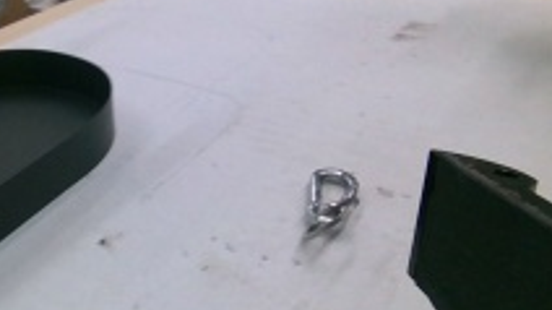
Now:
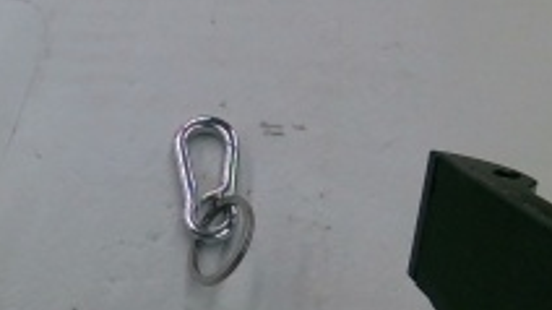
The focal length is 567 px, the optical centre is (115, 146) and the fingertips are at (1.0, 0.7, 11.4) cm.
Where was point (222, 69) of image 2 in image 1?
[358, 155]
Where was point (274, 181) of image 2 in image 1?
[380, 217]
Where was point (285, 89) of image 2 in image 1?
[400, 176]
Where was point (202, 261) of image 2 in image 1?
[313, 238]
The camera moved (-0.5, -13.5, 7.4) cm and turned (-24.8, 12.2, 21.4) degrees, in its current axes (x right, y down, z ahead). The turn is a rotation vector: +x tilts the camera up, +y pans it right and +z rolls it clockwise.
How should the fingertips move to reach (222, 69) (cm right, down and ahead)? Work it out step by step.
In image 1: (358, 155)
Lens distortion: small
Without the rotation = (358, 155) rotated by (24.8, -12.2, -21.4) degrees = (185, -168)
Disparity in y = -168 − 69 = -237 px
Pixels from centre = -168 − 146 = -314 px
Depth = (focal length × move down − pixels from centre × move ahead) / disparity = (567 × (-13.5) − (-314) × 7.4) / (-237) = (-7654.5 − (-2323.6)) / (-237) = -5330.9 / (-237) = 22.5 cm
Right of the camera = (x − centre x) × depth / focal length = (222 − 115) × 22.5 / 567 = 4.2 cm
Down from the camera = (y − centre y) × depth / focal length = (69 − 146) × 22.5 / 567 = -3.1 cm
Offset = (right, down, depth) − fingertips = (4.2, -3.1, 22.5) − (1.0, 0.7, 11.4) = (3.2, -3.8, 11.1) cm
If I closed now, would that point be between the fingertips? no
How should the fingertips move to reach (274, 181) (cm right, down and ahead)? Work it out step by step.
In image 1: (380, 217)
Lens distortion: small
Without the rotation = (380, 217) rotated by (24.8, -12.2, -21.4) degrees = (220, -108)
Disparity in y = -108 − 181 = -289 px
Pixels from centre = -108 − 146 = -254 px
Depth = (focal length × move down − pixels from centre × move ahead) / disparity = (567 × (-13.5) − (-254) × 7.4) / (-289) = (-7654.5 − (-1879.6)) / (-289) = -5774.9 / (-289) = 20.0 cm
Right of the camera = (x − centre x) × depth / focal length = (274 − 115) × 20.0 / 567 = 5.6 cm
Down from the camera = (y − centre y) × depth / focal length = (181 − 146) × 20.0 / 567 = 1.2 cm
Offset = (right, down, depth) − fingertips = (5.6, 1.2, 20.0) − (1.0, 0.7, 11.4) = (4.6, 0.5, 8.6) cm
If I closed now, would that point be between the fingertips? no
